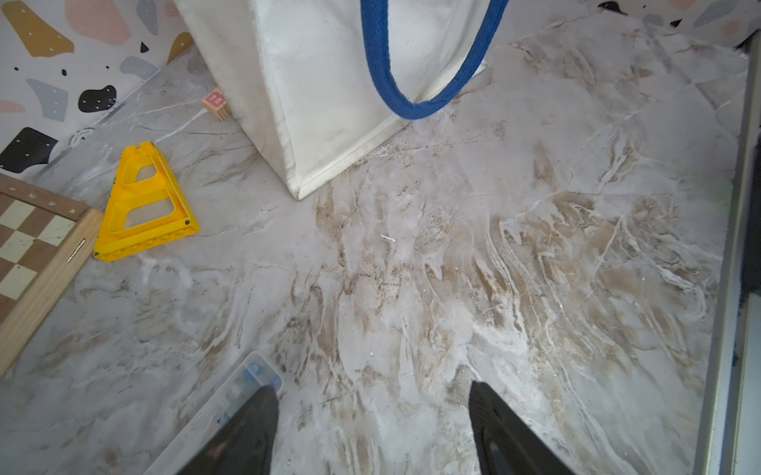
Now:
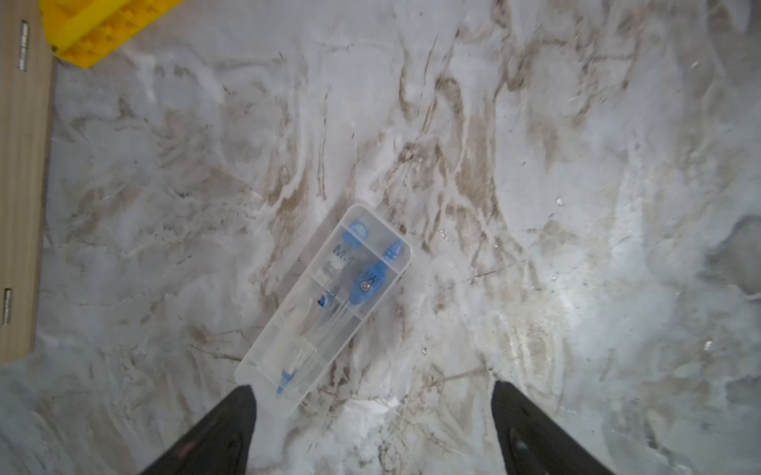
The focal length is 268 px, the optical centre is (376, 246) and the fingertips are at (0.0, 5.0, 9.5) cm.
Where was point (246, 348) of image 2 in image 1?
[147, 466]
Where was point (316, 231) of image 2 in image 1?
[229, 369]
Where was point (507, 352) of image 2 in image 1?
[344, 460]
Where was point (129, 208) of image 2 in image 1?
[97, 349]
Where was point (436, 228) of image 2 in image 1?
[304, 368]
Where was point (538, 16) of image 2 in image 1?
[358, 263]
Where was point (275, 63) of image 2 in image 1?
[227, 270]
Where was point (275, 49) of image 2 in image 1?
[229, 264]
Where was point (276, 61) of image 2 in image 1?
[228, 269]
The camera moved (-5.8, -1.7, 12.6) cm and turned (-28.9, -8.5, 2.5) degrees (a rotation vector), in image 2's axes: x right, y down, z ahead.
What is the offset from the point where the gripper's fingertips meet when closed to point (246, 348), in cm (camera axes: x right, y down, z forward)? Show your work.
Same point in image 1: (147, 466)
Lens distortion: small, but non-square pixels can throw off triangulation
Depth ≈ 17.4 cm
Right of the camera ≈ -8.4 cm
Down from the camera ≈ 6.2 cm
From the fingertips = (right, down, depth) − fingertips = (-8.4, 6.2, 17.4) − (0.0, 5.0, 9.5) = (-8.4, 1.2, 7.9) cm
Is that point where the fingertips would close? no
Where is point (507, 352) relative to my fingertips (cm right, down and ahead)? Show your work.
Same point in image 1: (344, 460)
Lens distortion: small
With the camera's turn undone = (344, 460) rotated by (28.9, 8.5, -2.5) degrees = (392, 291)
Shift in x = 392 − 507 = -115 px
Pixels from centre = 392 − 376 = 16 px
Depth = (focal length × move right − pixels from centre × move ahead) / shift = (268 × (-5.8) − 16 × 12.6) / (-115) = (-1554.4 − 201.6) / (-115) = -1756 / (-115) = 15.3 cm
Right of the camera ≈ 7.5 cm
Down from the camera ≈ 5.6 cm
From the fingertips = (right, down, depth) − fingertips = (7.5, 5.6, 15.3) − (0.0, 5.0, 9.5) = (7.5, 0.6, 5.8) cm
Is that point where the fingertips would close? no
